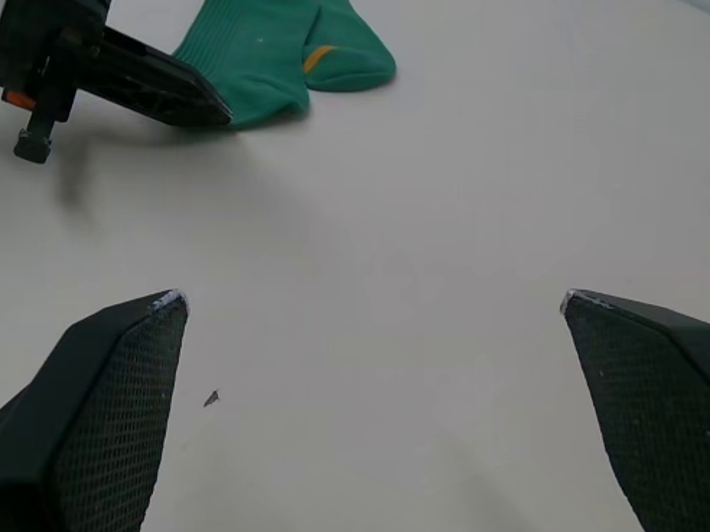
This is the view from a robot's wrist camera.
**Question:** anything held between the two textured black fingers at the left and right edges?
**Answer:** no, nothing between them

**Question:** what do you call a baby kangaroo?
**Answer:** a joey

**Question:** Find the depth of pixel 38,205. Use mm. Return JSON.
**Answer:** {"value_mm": 241}

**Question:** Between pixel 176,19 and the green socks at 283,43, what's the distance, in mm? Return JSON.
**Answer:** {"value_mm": 82}

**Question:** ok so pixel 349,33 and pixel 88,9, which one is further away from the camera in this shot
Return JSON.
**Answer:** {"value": "pixel 349,33"}

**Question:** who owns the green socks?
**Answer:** can't tell from the photo

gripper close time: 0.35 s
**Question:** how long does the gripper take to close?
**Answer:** The gripper close time is 0.35 s.

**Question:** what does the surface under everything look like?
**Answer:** It's a plain, smooth, whitish surface.

